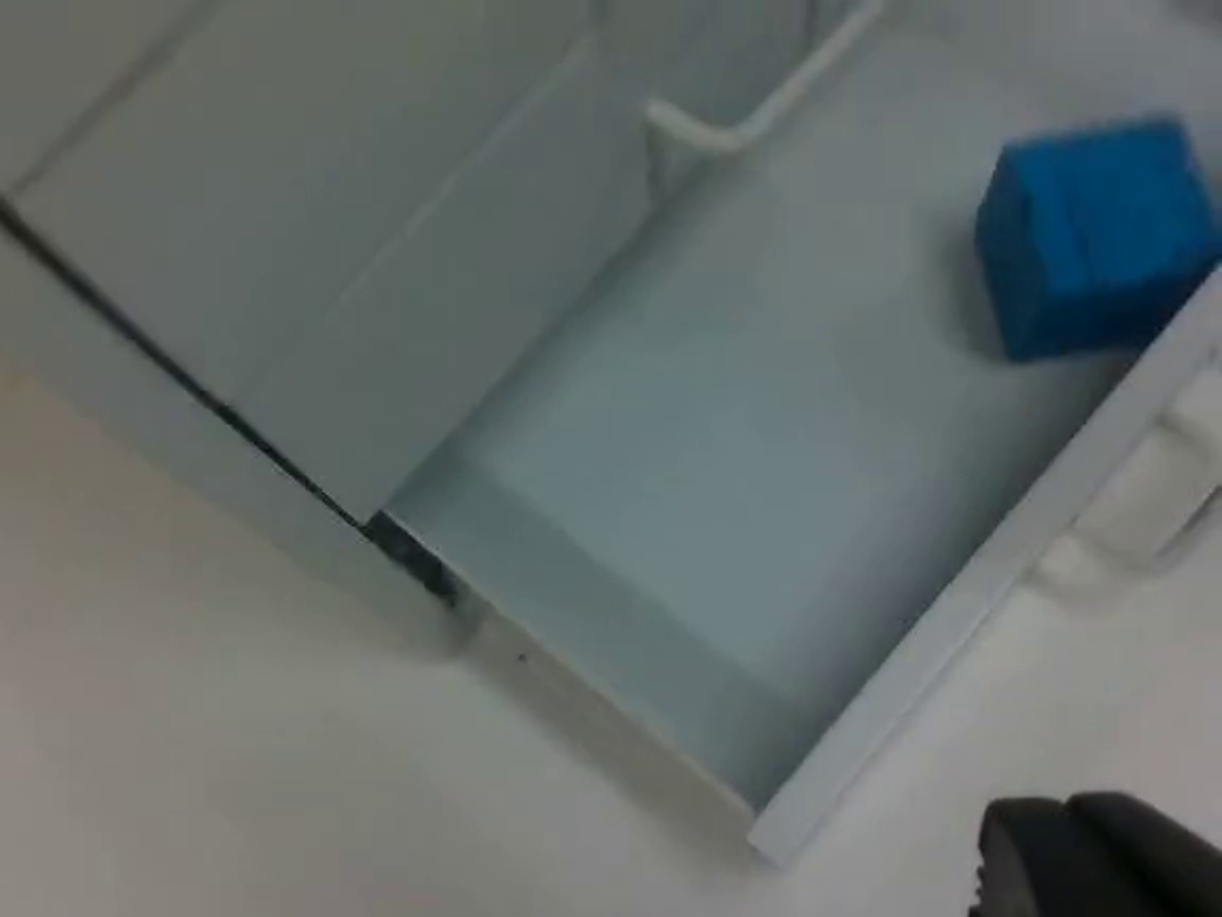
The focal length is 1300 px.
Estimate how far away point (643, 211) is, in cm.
36.0
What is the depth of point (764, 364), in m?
0.442
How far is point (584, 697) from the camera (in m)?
0.414
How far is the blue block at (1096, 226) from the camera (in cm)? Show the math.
True span ≈ 6.2 cm
Edge pixels: (1081, 135), (1117, 344)
Span in the image = √((1117 − 1081)² + (344 − 135)²) = 212 px
Depth = focal length × true span ÷ span in the image = 1300 × 6.2 ÷ 212 = 38.0 cm
